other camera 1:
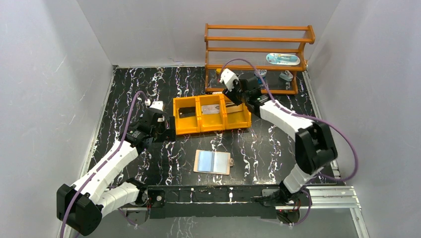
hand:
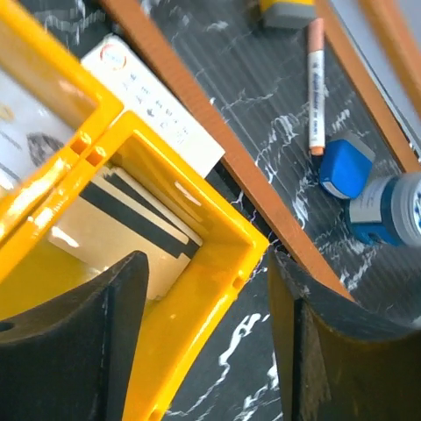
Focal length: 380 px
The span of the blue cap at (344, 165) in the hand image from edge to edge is 5 centimeters.
